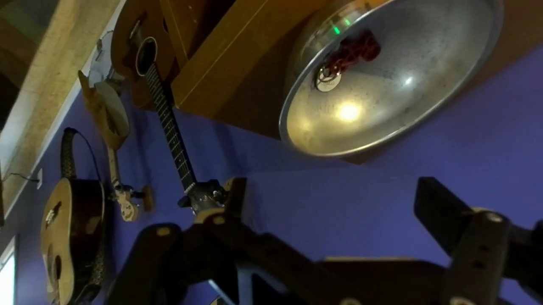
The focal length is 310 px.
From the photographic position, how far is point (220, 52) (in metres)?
0.269

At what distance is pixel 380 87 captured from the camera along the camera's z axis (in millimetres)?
351

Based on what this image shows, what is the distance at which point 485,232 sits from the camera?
0.102 meters

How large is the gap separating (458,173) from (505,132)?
0.092 metres

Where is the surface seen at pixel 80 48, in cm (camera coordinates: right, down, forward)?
(-109.6, -60.8, 177.1)

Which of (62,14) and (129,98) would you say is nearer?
(129,98)

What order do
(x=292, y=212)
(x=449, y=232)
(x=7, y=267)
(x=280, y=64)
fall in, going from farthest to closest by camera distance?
1. (x=7, y=267)
2. (x=292, y=212)
3. (x=280, y=64)
4. (x=449, y=232)

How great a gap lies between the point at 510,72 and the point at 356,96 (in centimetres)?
32.1

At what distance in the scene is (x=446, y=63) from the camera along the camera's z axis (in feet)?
1.011

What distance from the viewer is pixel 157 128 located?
3.937 feet

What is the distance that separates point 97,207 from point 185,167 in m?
0.713

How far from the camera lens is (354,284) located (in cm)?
7.7

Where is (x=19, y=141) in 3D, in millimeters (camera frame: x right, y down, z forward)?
(-1761, -90, 2161)

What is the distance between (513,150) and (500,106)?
0.241 feet

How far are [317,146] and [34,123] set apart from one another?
7.856ft

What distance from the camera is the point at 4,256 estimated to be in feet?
7.847

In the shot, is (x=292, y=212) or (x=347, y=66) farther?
(x=292, y=212)

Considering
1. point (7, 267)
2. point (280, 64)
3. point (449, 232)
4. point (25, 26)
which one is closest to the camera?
point (449, 232)

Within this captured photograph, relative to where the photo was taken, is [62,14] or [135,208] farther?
[62,14]

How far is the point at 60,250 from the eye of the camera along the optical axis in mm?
1181

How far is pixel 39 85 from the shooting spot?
1868 millimetres

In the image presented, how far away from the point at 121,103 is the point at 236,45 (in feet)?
3.595

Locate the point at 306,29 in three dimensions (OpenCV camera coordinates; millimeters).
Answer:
(25, -95, 237)
